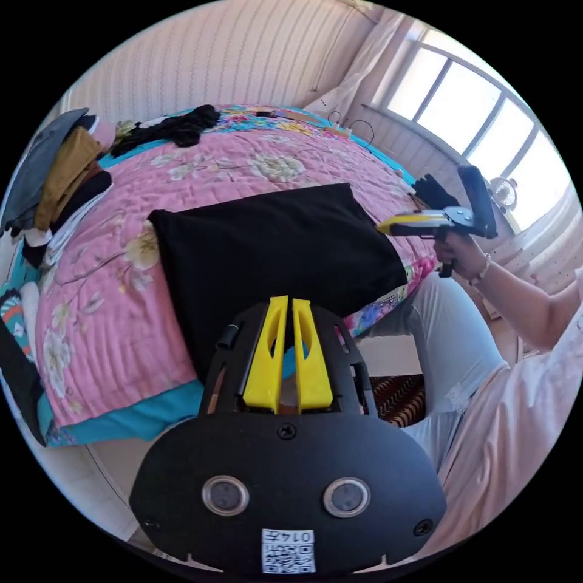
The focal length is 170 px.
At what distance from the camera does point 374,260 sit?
1.109 feet

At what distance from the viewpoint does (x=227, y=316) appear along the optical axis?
0.22 meters

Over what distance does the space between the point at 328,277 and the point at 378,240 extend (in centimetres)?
18.0

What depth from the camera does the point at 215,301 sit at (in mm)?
221

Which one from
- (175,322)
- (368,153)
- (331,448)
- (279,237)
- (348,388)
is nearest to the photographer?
(331,448)

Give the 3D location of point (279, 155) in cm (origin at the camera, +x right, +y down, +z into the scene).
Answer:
(-5.0, -49.0, 46.7)

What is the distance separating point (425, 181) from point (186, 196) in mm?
933

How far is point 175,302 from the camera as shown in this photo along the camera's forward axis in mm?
208

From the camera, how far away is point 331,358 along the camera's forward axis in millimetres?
78

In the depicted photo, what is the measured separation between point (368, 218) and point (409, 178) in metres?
0.87

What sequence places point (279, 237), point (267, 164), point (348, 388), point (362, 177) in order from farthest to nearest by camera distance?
point (362, 177)
point (267, 164)
point (279, 237)
point (348, 388)

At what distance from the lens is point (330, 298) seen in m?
0.28

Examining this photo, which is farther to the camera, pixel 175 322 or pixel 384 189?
pixel 384 189

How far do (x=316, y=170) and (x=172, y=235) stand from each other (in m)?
0.48

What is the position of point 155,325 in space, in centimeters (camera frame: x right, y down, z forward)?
(-19.1, 3.9, 18.9)

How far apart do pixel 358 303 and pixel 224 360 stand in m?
0.29

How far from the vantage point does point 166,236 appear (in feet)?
0.71

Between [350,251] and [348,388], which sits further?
[350,251]

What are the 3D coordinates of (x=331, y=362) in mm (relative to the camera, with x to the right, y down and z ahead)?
(18, 30, 76)

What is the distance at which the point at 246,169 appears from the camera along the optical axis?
395mm

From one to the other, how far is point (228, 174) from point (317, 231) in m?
0.30

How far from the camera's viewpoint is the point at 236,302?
22.9cm
